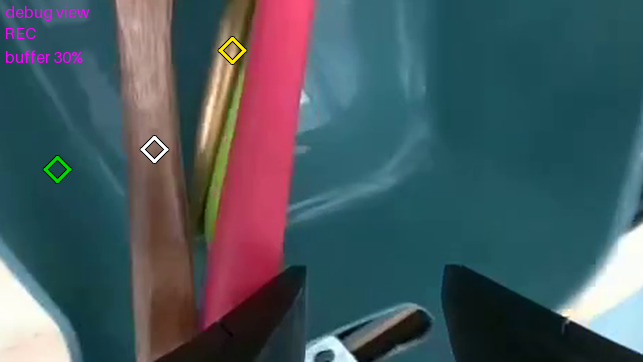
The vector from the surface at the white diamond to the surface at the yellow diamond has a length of 3.2 centimetres.
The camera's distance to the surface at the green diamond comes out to 13.9 centimetres.
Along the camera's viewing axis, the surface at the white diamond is 9.7 centimetres out.
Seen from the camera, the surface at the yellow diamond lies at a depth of 11.1 centimetres.
